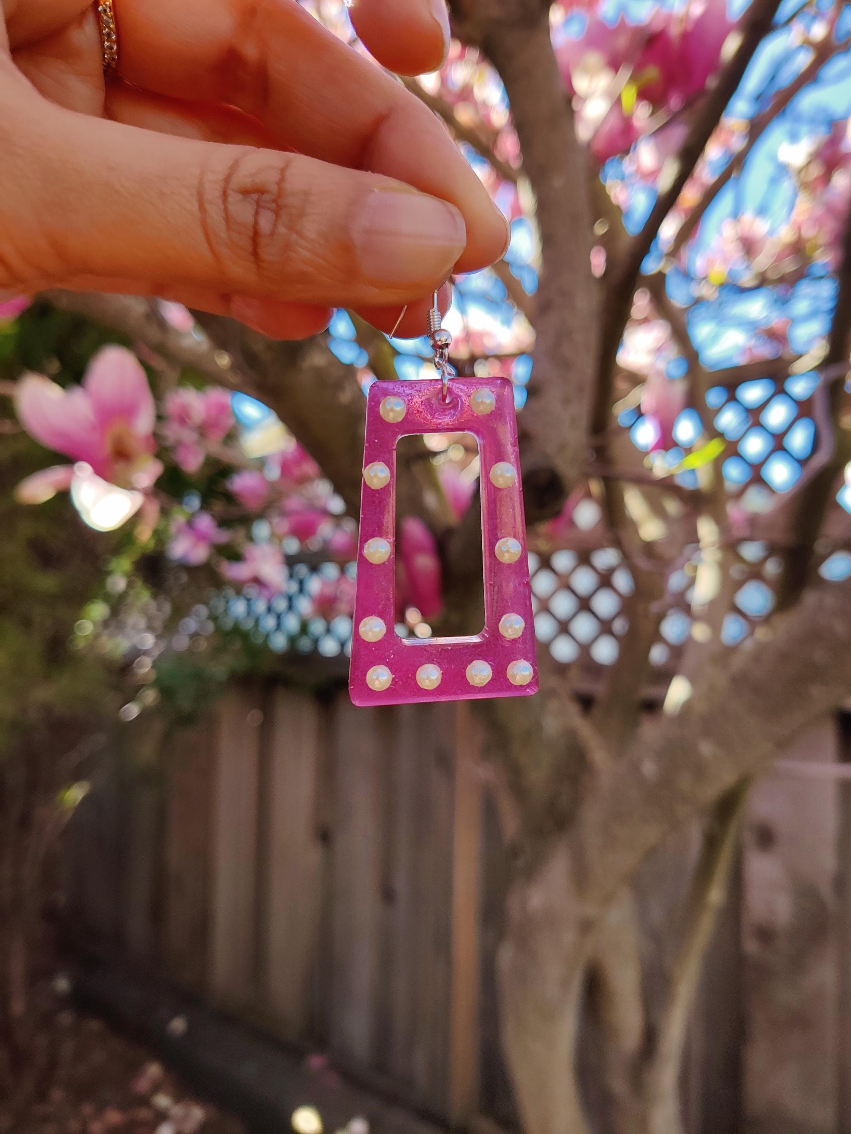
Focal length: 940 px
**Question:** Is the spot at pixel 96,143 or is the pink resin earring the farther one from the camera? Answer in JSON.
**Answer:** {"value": "pink resin earring"}

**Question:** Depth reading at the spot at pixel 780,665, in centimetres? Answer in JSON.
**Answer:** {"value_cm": 18.0}

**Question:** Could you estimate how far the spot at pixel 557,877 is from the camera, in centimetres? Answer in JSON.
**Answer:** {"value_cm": 21.2}

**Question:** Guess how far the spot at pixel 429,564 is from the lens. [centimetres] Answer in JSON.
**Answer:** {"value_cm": 19.4}

